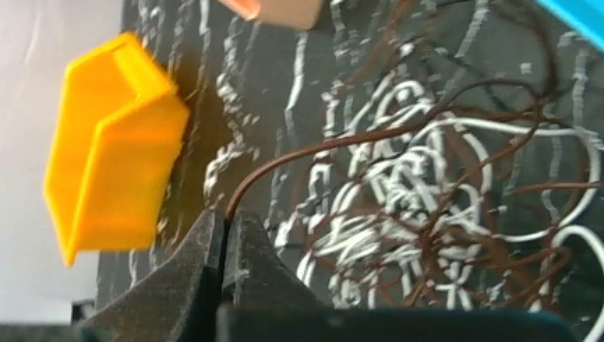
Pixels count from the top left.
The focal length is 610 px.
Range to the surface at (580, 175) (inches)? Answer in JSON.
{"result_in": 9}
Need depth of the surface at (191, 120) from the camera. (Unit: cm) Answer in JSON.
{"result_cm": 50}
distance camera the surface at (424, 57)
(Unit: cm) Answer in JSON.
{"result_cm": 30}
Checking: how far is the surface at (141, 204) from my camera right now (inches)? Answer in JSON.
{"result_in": 21}
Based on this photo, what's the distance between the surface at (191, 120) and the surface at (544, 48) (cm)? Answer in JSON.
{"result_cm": 32}
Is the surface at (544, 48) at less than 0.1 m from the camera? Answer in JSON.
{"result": false}
